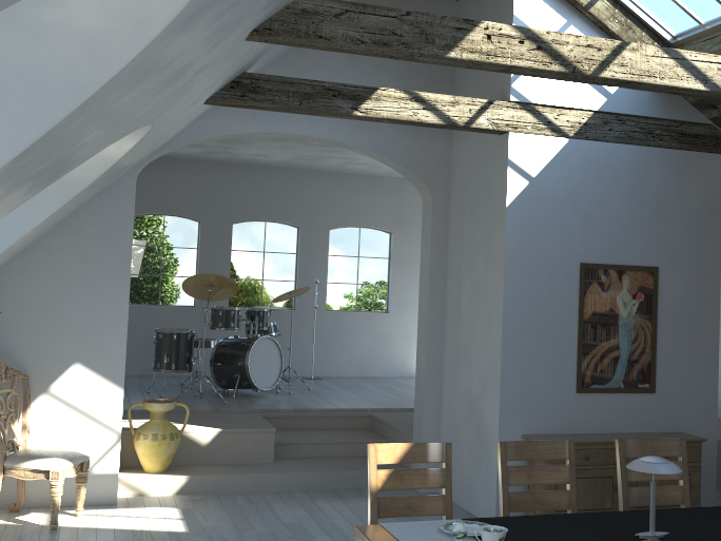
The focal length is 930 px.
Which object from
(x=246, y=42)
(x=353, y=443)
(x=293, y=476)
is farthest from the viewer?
(x=353, y=443)

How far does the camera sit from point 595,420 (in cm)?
749

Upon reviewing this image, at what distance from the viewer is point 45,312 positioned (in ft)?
24.9

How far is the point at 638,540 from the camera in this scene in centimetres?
415

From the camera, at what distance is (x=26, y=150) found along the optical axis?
3.35 m

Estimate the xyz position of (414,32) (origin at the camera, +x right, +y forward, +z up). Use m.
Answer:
(0.29, 5.02, 1.29)

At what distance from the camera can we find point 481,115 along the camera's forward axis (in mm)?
7256

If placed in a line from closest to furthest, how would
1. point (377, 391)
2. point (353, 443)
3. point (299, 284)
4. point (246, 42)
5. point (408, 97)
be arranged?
point (246, 42)
point (408, 97)
point (353, 443)
point (377, 391)
point (299, 284)

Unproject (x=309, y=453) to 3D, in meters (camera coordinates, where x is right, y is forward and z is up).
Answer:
(-0.49, 9.17, -1.77)

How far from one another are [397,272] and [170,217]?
3.33 metres

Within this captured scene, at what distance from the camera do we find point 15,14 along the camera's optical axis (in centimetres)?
297

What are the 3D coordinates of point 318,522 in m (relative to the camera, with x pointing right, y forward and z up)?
(-0.31, 7.31, -1.93)

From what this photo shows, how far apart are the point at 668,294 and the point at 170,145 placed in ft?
14.2

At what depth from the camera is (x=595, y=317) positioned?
7494 mm

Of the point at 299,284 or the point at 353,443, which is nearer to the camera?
the point at 353,443

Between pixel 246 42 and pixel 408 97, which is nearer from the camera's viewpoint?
pixel 246 42

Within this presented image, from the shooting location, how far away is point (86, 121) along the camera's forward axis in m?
3.72

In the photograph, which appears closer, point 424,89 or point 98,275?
point 98,275

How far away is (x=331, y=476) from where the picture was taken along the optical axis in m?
8.48

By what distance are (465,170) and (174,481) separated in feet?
11.9

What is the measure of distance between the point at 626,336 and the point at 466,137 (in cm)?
221

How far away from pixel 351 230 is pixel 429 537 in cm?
975

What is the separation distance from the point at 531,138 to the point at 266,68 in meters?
2.37
